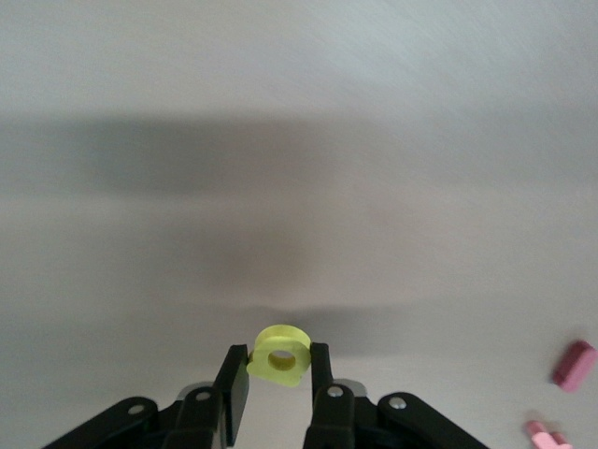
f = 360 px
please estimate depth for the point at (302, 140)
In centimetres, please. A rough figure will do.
15cm

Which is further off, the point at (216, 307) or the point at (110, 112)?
the point at (216, 307)

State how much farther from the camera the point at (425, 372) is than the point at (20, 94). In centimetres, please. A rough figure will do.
5cm

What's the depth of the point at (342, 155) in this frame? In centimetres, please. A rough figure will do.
15cm

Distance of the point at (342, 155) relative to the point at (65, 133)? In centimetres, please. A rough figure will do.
11cm

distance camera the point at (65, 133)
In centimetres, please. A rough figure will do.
14cm

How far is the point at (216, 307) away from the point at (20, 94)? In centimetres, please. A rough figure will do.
12cm

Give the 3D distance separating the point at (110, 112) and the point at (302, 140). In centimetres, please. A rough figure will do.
8cm

